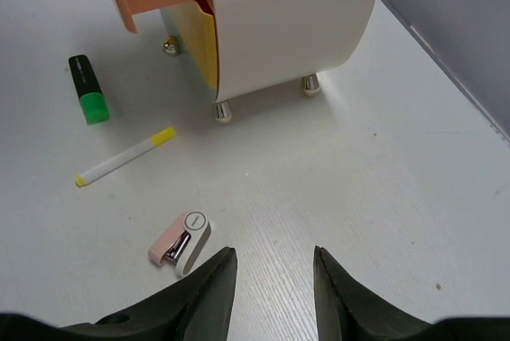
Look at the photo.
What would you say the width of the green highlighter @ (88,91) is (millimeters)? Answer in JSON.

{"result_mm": 26}

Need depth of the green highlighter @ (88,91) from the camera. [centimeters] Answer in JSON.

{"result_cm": 42.5}

